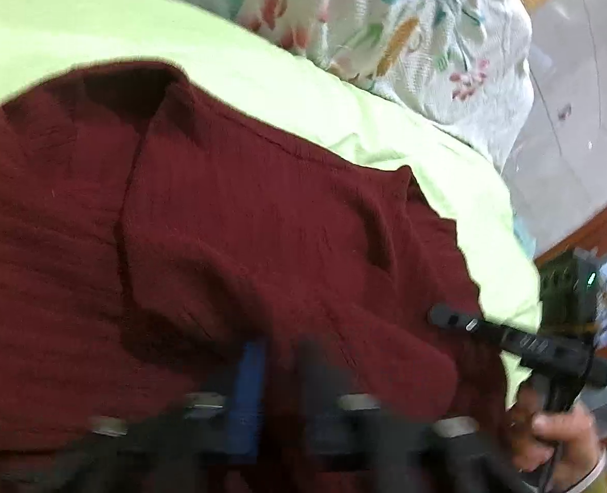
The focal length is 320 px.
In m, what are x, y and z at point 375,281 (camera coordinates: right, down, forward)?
(0.053, 0.025, 0.229)

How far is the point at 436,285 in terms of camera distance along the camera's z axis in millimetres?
265

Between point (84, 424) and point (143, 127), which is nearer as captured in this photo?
point (84, 424)

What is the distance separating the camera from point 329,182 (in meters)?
0.255

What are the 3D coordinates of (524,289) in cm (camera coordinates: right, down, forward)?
(44.9, 8.0, 52.7)

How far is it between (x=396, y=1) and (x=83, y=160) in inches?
17.52

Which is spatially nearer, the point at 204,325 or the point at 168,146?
the point at 204,325

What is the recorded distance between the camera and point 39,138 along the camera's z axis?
0.408ft

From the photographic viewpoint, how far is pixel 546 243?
5.298 ft

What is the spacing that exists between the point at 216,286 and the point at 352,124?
11.86 inches

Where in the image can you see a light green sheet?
[33,47]

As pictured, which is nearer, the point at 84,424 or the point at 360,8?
the point at 84,424

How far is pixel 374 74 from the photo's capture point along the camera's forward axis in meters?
0.442

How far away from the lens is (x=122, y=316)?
0.116 metres

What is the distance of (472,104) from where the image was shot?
1.966ft

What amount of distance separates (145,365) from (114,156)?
0.370ft

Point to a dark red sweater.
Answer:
(208,242)

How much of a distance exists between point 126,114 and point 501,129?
897 millimetres

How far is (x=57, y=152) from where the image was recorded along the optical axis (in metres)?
0.131
